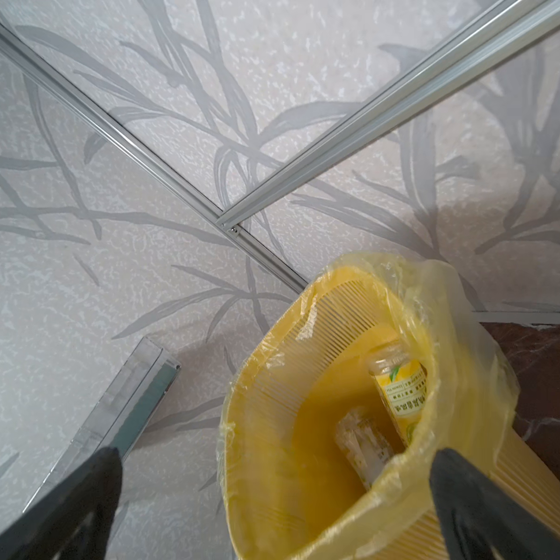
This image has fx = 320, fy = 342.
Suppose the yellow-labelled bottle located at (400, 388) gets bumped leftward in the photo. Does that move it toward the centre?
Yes.

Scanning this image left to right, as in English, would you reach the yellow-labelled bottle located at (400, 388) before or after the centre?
After.

